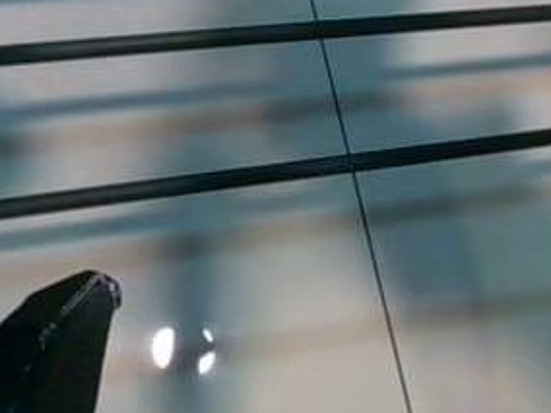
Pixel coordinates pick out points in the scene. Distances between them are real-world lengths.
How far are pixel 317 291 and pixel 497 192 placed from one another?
8.11 inches

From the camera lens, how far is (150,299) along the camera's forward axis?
0.663 m

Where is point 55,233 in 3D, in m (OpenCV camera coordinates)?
(-0.184, 0.023, 0.664)

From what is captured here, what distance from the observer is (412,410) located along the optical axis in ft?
2.220

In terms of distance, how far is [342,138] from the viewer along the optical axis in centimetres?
73.4

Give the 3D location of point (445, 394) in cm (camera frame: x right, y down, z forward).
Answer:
(14.7, 16.4, 68.5)

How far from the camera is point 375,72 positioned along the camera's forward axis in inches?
29.93

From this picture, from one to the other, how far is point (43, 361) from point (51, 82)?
647 millimetres

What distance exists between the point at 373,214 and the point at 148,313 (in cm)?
22.0

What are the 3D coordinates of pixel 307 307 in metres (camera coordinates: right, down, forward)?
(0.027, 0.087, 0.685)

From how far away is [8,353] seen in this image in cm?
8.4

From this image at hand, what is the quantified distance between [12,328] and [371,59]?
70.3 centimetres

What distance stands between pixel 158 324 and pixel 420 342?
228 mm

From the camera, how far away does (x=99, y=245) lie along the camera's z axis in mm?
668

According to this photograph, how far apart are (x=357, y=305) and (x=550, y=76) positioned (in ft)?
1.052

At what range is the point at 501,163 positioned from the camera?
76.1 cm

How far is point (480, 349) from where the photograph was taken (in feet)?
2.302

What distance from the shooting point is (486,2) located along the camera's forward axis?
0.807 meters
